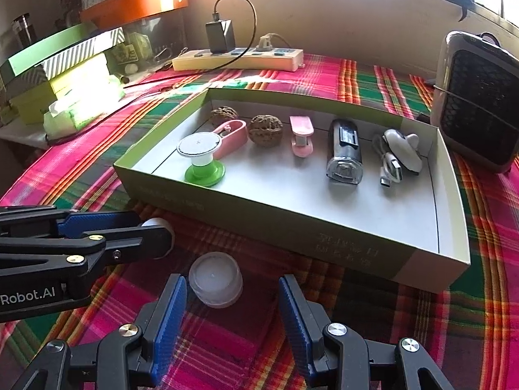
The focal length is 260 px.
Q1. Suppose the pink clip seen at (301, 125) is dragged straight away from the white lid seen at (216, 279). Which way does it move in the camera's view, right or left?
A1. Right

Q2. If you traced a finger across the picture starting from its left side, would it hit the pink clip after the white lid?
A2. Yes

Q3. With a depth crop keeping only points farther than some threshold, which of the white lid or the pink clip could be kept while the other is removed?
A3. The pink clip

